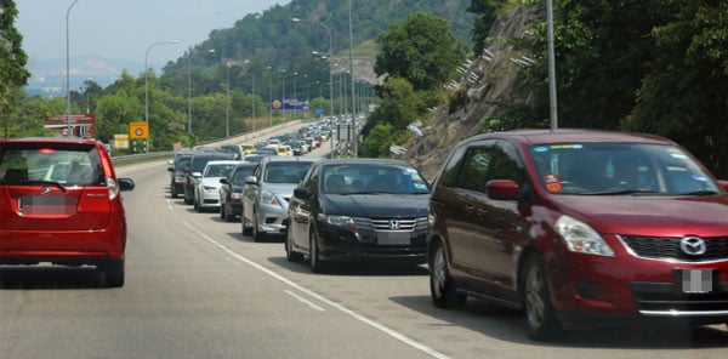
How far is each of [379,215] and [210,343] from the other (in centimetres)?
671

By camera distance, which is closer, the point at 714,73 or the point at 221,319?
the point at 221,319

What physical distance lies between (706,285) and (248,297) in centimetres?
617

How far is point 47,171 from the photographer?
610 inches

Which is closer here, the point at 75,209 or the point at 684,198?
the point at 684,198

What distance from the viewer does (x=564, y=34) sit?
35344mm

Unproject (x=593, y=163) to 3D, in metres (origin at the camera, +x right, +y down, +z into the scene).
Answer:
(1.95, -0.14, 11.58)

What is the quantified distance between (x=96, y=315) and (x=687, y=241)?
583 centimetres

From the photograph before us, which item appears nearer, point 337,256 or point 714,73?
point 337,256

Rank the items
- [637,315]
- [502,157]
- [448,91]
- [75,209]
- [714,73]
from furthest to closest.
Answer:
[448,91], [714,73], [75,209], [502,157], [637,315]

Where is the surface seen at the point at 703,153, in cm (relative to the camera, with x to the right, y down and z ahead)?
(702, -54, 2831)

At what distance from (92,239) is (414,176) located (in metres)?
5.59

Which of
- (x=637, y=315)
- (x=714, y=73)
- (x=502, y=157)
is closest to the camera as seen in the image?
(x=637, y=315)

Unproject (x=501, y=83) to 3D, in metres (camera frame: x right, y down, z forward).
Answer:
(5.66, -3.96, 56.16)

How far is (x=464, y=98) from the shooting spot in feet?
207

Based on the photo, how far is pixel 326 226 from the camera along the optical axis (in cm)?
1773

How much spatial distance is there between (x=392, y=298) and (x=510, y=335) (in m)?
3.45

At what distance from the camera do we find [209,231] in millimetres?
30031

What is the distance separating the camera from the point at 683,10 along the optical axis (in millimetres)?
26703

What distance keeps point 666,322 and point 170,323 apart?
463 cm

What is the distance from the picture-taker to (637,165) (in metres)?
11.6

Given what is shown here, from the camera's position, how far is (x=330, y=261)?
17938 mm

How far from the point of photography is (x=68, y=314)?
43.3 ft
